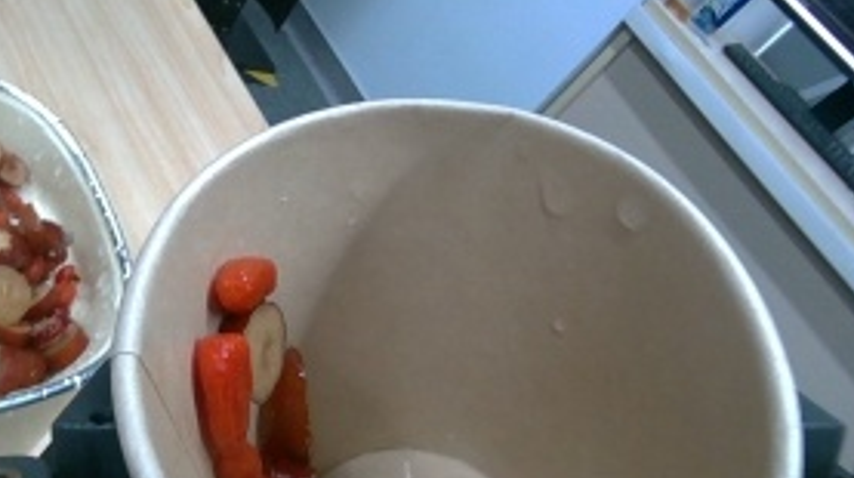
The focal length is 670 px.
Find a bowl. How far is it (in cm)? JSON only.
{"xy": [531, 331], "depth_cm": 12.2}
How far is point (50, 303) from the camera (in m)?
0.224
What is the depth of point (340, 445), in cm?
15.5
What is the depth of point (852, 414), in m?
1.161
